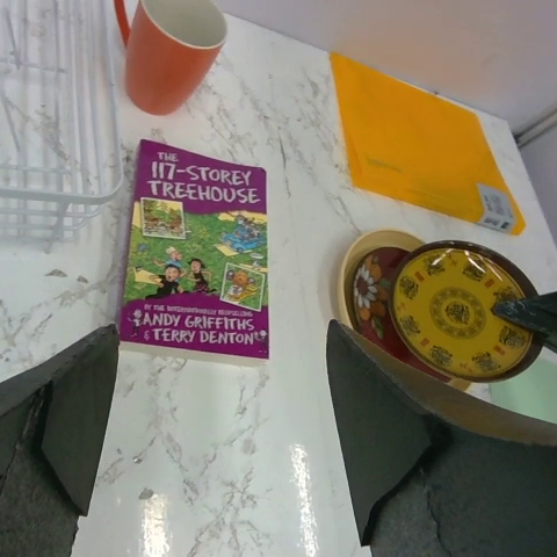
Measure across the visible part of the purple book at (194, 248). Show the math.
True size: about 12.8 cm
Edges: (129, 245), (267, 252)
Size in pixels = sqrt((267 - 129)^2 + (252 - 245)^2) = 138 px
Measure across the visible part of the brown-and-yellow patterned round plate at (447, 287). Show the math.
True size: about 14.0 cm
Edges: (464, 243), (464, 378)
Size in pixels = 378 - 243 = 135 px
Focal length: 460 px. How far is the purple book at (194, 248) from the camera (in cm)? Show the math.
Distance = focal length * true size / size in pixels = 460 * 12.8 / 138 = 42.7 cm
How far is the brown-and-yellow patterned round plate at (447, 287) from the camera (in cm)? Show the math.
Distance = focal length * true size / size in pixels = 460 * 14.0 / 135 = 47.7 cm
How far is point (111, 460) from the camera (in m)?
0.331
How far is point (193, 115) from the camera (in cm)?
49.5
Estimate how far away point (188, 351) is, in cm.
36.5
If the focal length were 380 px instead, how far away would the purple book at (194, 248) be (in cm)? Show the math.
Distance = focal length * true size / size in pixels = 380 * 12.8 / 138 = 35.2 cm
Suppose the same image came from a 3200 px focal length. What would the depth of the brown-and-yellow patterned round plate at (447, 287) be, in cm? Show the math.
Distance = focal length * true size / size in pixels = 3200 * 14.0 / 135 = 331.9 cm
